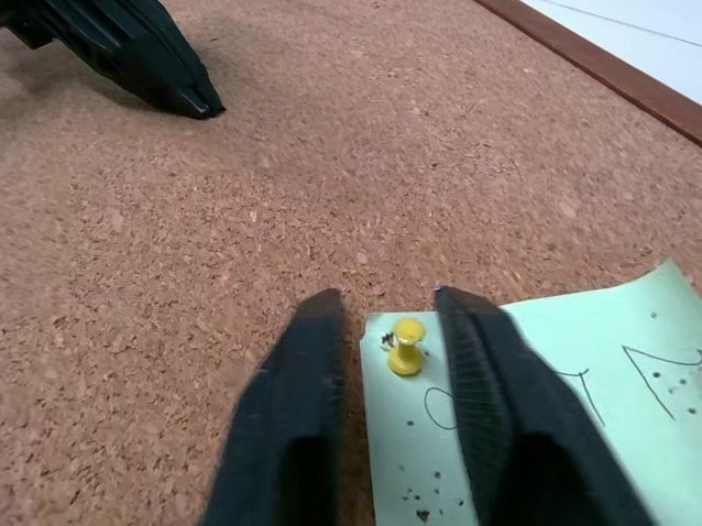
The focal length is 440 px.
the green note seen at x=624, y=423 range from camera: 3.5 inches.
camera-to-yellow pushpin seen at x=407, y=346 distance: 3.7 inches.
measured depth of point x=675, y=455: 3.3 inches.
point x=138, y=244 depth estimate: 4.8 inches.
